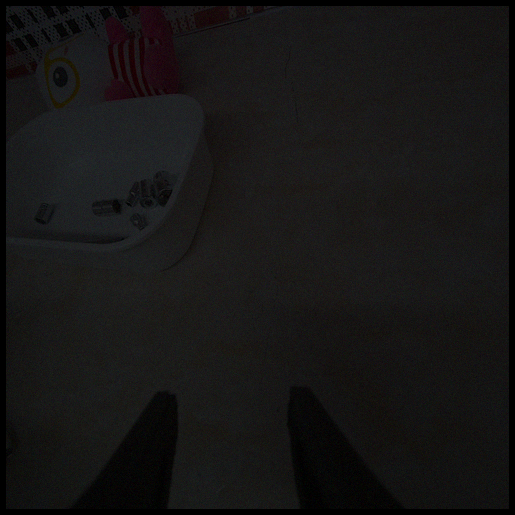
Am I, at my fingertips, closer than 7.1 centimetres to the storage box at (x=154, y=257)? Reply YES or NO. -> NO
